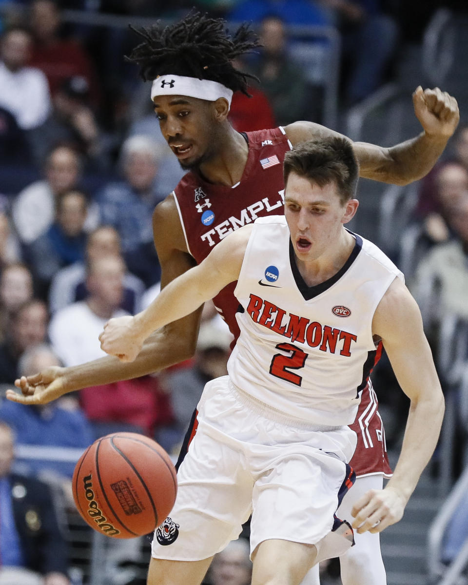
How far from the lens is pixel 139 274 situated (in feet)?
59.5

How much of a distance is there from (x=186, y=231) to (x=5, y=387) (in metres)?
6.66

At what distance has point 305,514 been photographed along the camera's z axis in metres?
7.66

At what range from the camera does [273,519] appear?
303 inches

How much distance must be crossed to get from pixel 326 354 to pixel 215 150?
5.02ft

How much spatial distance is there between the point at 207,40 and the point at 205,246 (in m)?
0.91

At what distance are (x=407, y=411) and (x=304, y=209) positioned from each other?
28.8 feet

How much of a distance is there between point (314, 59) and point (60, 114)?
2.60m

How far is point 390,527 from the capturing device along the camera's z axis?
52.3ft

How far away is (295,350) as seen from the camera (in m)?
8.05

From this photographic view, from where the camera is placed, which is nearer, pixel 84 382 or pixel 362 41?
pixel 84 382

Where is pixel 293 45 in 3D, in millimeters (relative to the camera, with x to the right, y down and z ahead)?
(595, -2465, 20781)

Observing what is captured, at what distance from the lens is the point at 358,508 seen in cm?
700

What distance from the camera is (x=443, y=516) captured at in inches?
554

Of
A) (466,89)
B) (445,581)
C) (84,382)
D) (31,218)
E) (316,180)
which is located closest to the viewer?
(316,180)

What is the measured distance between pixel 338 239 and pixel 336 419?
82cm

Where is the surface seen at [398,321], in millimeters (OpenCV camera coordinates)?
(600, 108, 7625)

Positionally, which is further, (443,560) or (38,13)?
(38,13)

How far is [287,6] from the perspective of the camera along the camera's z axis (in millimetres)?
22219

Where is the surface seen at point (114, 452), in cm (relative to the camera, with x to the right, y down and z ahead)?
(-48, 63, 828)

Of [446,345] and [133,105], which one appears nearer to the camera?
[446,345]

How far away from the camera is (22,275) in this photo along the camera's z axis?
55.1ft

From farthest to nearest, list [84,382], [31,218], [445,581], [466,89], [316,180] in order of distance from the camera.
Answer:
[466,89] > [31,218] > [445,581] > [84,382] > [316,180]
